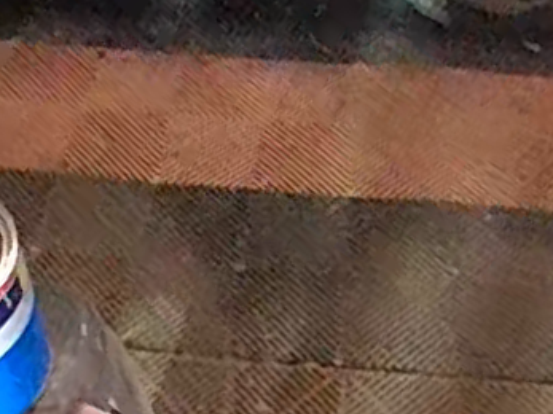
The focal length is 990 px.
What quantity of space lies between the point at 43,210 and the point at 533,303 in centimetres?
98.1

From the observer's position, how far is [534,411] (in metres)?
1.709

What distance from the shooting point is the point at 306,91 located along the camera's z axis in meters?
2.264

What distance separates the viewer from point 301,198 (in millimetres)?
2083

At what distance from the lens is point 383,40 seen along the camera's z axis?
2.346 metres

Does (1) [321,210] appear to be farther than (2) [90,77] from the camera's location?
No

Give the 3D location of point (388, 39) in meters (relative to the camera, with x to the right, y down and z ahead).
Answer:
(0.264, -0.398, 2.346)

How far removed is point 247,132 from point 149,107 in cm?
23.2

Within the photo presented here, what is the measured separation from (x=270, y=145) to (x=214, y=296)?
0.402m

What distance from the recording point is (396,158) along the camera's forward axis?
2.143m

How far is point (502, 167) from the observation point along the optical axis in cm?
211.3

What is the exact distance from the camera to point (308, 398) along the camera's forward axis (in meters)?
1.735

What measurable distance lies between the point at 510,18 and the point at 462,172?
40.6 cm

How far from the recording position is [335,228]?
202.3 cm

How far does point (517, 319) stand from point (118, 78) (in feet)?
3.406

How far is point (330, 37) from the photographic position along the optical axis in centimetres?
237.6

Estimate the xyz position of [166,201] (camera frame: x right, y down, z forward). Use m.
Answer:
(-0.230, -0.012, 2.069)

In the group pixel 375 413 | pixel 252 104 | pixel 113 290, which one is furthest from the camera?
pixel 252 104

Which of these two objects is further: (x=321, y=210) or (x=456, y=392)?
(x=321, y=210)

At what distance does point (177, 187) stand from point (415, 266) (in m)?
0.528

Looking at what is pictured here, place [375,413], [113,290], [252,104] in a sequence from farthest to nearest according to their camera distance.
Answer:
1. [252,104]
2. [113,290]
3. [375,413]

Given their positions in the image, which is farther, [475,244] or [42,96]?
[42,96]

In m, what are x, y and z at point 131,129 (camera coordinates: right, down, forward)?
(-0.320, -0.170, 2.177)
